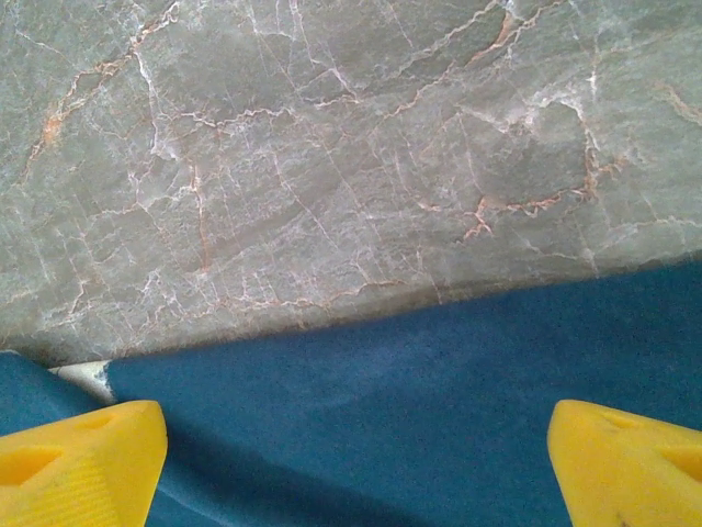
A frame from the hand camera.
Q: Quick check: how far is the surface at (598, 475) from the surface at (614, 337)?
A. 26mm
B. 116mm
C. 244mm
D. 55mm
A: D. 55mm
Q: What depth does the camera see the surface at (592, 192) at?
A. 118mm
B. 68mm
C. 202mm
A: A. 118mm
Q: Determine whether the surface at (90, 378) is located at a distance greater than 300mm from the camera.
A. Yes
B. No
A: B. No
Q: Is it more than 60mm from the camera to the surface at (659, 191)?
A. Yes
B. No
A: A. Yes
Q: Is the surface at (614, 337) or is the surface at (204, 200) the farther one from the camera?
A. the surface at (614, 337)
B. the surface at (204, 200)
A: B. the surface at (204, 200)
Q: Figure out the depth difference between the surface at (26, 60) and the closer surface at (598, 475)
A. 68mm
B. 192mm
C. 321mm
D. 115mm
A: D. 115mm
